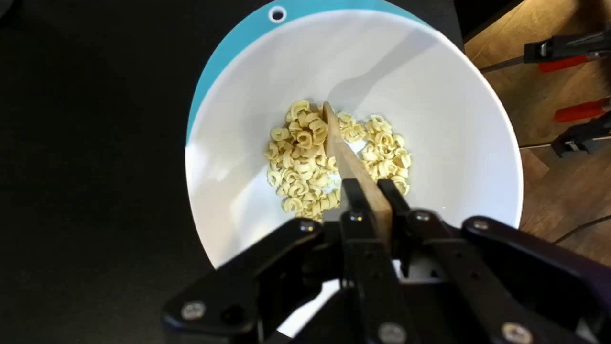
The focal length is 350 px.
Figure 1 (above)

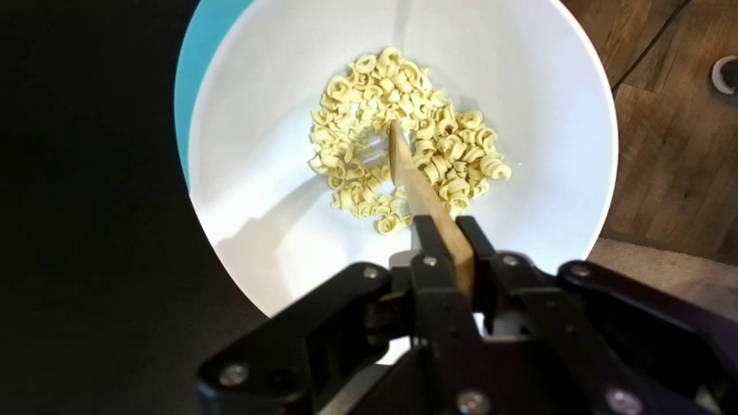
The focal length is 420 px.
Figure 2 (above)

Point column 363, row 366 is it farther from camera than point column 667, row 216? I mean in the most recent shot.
No.
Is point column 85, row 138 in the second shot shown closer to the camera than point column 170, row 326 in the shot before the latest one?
No.
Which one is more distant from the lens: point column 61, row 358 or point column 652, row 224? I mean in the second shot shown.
Point column 652, row 224.
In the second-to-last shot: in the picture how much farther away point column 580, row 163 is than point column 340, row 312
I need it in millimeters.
1167 mm.
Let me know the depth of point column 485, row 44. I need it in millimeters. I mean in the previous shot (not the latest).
1261 mm.
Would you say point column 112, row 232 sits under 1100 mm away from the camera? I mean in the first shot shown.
Yes.
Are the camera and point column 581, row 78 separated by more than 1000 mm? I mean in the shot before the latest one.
Yes.
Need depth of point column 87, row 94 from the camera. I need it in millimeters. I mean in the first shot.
450 mm.
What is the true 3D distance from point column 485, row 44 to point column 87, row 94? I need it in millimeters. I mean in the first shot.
1284 mm.
